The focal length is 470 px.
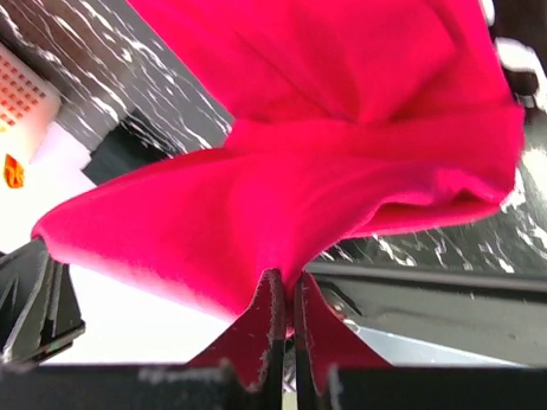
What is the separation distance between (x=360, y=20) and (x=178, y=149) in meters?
0.353

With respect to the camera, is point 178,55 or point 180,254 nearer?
point 180,254

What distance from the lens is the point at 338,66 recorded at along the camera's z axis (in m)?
0.268

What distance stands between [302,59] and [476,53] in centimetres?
10.4

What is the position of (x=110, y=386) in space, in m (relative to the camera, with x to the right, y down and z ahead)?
(-0.012, 0.013, 0.033)

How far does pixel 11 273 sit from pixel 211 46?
7.76 inches

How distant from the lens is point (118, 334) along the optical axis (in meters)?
0.854

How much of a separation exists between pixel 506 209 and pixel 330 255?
10.39 inches

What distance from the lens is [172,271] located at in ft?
0.656

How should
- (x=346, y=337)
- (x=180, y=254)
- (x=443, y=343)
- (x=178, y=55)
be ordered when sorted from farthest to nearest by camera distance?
(x=443, y=343) > (x=178, y=55) > (x=180, y=254) > (x=346, y=337)

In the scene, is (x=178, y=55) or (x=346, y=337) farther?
(x=178, y=55)

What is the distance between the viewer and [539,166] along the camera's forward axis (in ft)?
0.812

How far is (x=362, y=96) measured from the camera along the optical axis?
271mm

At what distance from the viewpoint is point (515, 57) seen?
0.206 m

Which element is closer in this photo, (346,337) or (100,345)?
(346,337)

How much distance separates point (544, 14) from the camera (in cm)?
18.4

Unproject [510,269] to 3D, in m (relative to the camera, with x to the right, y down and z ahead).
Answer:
(0.181, 0.049, 0.342)

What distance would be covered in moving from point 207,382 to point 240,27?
0.931 ft

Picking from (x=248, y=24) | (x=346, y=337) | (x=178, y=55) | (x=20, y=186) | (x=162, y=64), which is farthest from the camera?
(x=20, y=186)

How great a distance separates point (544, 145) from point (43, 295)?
0.296 m

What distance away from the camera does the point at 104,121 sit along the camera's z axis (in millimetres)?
623

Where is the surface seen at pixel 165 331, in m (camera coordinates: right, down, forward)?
(-0.208, 0.243, 0.898)

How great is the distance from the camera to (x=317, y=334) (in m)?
0.089
